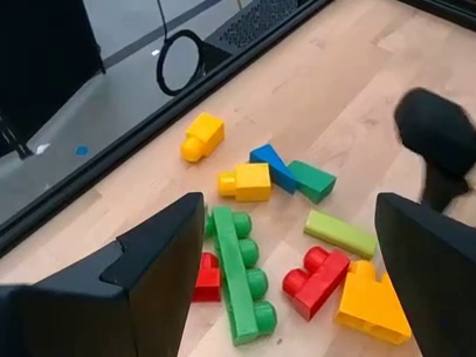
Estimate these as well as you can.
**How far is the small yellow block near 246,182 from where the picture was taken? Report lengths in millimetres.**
I'd estimate 411 mm.

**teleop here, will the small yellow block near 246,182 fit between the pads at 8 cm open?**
yep

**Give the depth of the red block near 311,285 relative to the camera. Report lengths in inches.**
About 13.6 in.

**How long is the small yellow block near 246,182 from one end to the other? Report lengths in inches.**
2.3 in or so.

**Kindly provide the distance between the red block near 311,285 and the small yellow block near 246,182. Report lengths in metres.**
About 0.126 m, straight-line.

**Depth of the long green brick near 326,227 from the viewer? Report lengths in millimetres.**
That's 399 mm.

